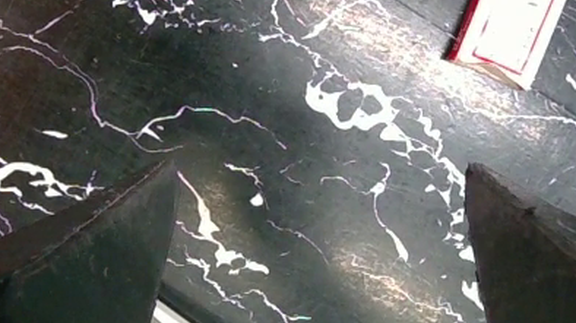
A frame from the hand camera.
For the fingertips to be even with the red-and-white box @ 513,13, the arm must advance 119 millimeters.
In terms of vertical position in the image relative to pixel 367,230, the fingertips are further up.
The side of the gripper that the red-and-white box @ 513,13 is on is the right.
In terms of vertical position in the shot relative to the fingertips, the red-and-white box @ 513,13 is further up.
